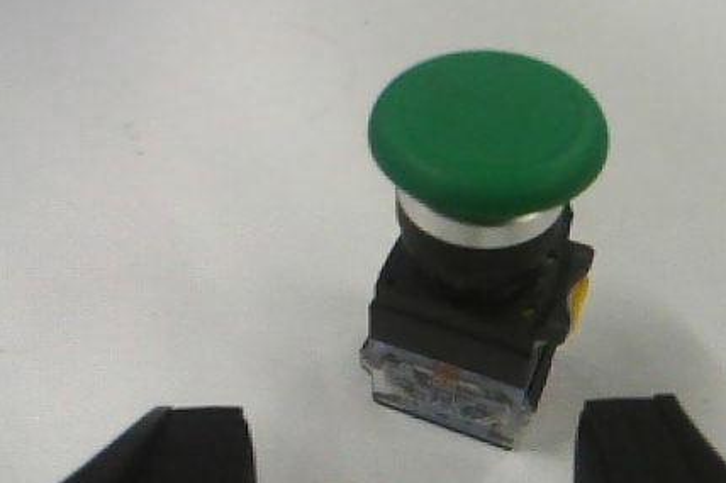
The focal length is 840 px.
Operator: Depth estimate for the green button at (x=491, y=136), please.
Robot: 12.4 cm
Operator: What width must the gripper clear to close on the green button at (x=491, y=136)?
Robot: 3.5 cm
